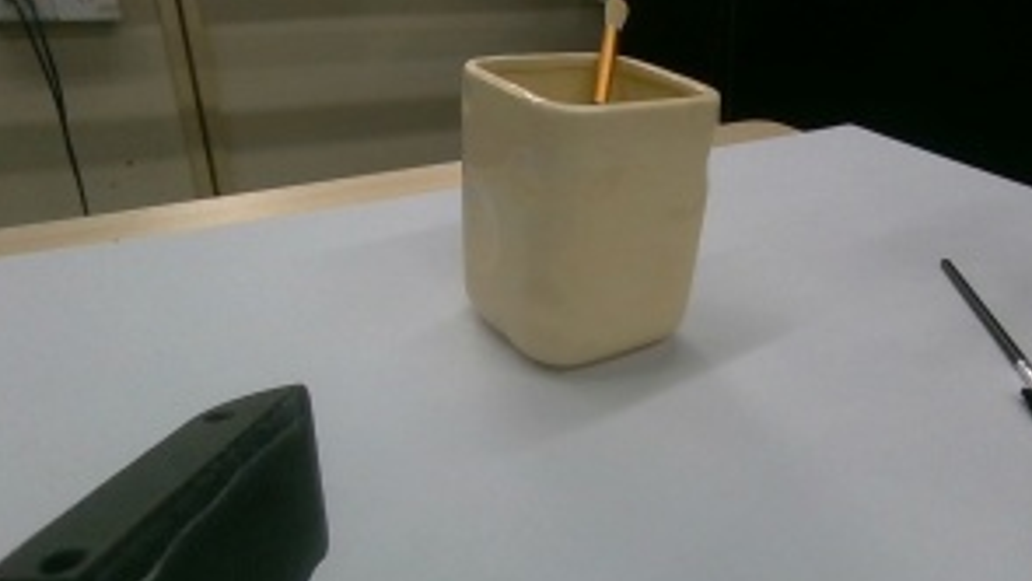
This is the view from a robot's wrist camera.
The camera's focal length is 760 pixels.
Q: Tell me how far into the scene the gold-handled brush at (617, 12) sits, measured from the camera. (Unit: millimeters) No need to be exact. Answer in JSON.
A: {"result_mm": 330}
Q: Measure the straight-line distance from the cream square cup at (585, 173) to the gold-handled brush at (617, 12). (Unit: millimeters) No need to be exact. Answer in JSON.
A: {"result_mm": 109}
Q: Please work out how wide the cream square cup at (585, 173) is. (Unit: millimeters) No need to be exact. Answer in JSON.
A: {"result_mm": 99}
